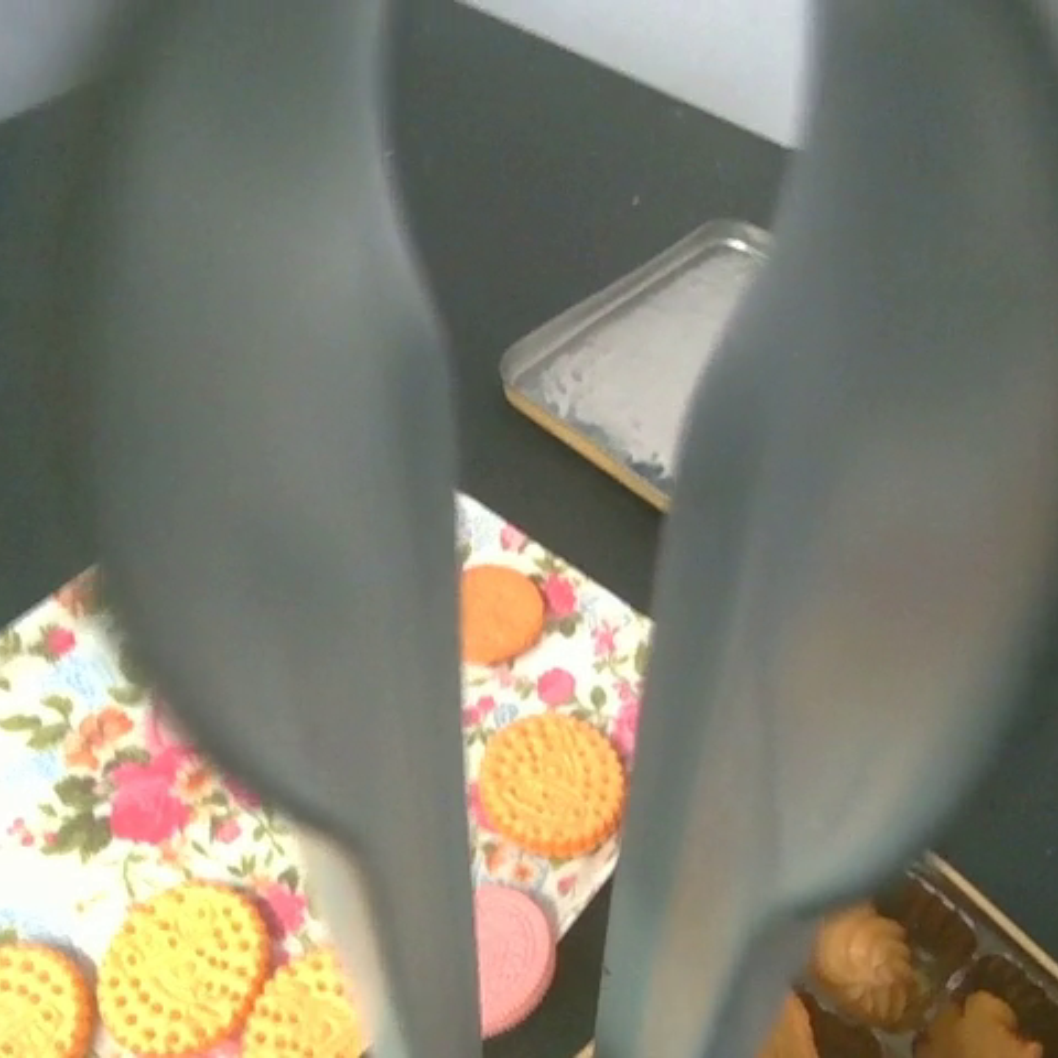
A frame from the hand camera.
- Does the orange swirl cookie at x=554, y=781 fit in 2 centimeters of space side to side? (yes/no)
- No.
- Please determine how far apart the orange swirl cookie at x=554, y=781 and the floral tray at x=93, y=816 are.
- 15.0 centimeters.
